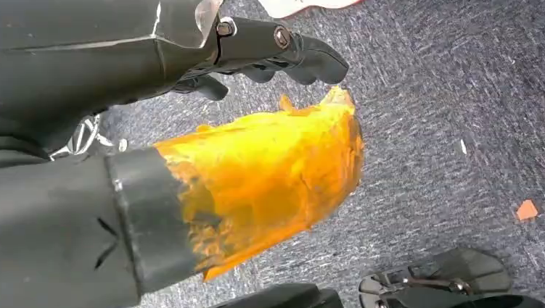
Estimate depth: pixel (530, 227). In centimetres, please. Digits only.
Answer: 42.0
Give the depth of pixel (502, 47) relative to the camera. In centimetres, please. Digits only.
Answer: 45.9
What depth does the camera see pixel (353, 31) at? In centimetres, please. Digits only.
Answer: 58.6
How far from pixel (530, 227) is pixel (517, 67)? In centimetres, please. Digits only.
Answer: 22.6
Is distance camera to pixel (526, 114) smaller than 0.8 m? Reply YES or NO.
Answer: YES
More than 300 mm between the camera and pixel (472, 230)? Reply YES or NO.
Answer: YES
